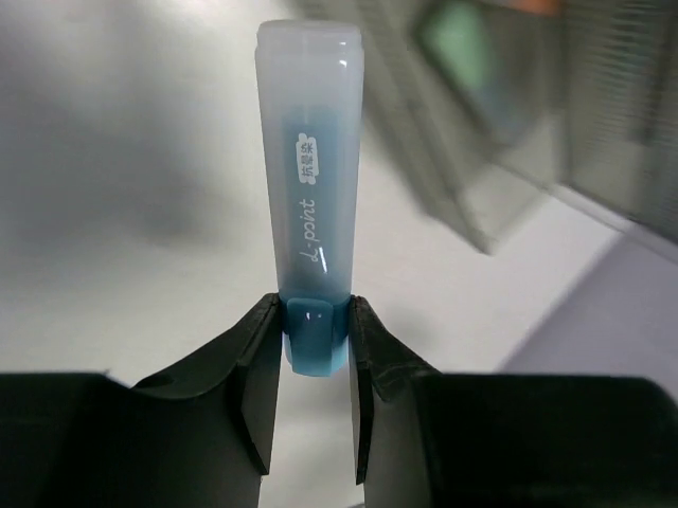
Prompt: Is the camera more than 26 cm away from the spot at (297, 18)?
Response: No

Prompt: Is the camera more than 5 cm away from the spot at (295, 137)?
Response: Yes

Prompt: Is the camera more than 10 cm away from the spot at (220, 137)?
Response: Yes

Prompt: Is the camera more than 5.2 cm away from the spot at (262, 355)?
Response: Yes

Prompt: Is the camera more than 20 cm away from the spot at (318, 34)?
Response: No

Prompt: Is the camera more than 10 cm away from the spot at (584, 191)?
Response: Yes

